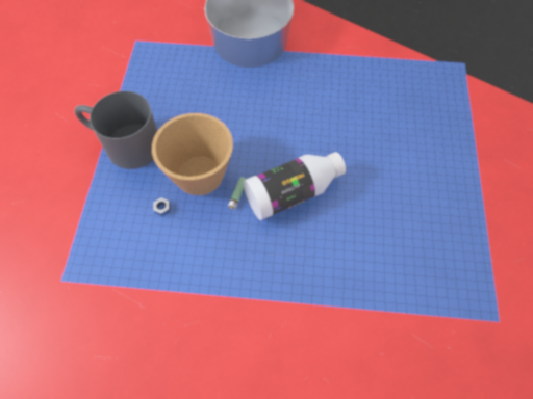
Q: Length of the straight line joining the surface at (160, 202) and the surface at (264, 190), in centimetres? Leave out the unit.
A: 14.1
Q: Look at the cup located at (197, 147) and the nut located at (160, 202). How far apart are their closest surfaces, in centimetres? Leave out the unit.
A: 2.2
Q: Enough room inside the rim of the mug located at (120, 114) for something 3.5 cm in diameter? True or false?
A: True
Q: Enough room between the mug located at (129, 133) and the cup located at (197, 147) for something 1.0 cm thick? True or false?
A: True
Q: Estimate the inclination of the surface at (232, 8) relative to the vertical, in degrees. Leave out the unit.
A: 7
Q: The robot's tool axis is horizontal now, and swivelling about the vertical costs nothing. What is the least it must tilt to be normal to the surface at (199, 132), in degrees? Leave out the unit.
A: 14
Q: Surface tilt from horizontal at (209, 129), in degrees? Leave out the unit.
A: 77
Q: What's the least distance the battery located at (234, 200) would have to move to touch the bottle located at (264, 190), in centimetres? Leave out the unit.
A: 0.7
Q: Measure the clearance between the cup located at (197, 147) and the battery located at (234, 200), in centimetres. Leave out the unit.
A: 2.0
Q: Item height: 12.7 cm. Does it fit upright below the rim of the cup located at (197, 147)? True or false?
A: False
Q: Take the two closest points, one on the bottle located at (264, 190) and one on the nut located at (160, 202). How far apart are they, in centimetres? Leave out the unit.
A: 9.8
